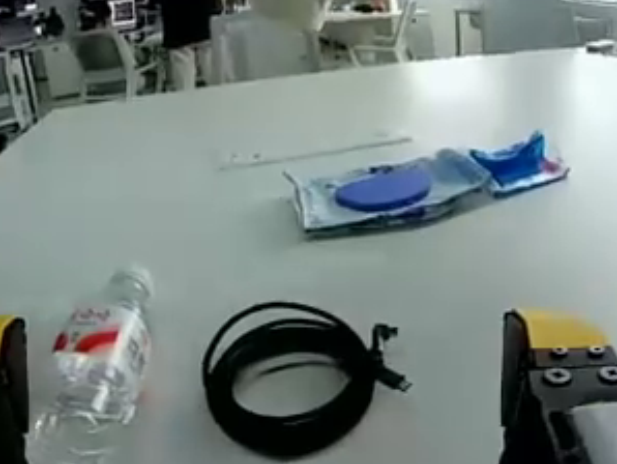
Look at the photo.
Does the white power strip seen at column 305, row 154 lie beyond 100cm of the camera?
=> no
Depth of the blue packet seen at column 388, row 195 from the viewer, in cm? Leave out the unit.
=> 45.6
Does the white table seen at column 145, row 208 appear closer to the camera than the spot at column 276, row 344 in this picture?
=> no
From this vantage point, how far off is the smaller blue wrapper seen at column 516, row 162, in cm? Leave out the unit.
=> 49.6
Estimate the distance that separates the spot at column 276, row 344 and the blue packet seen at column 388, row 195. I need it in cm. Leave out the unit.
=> 22.3
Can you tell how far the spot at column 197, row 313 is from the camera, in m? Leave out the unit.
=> 0.338
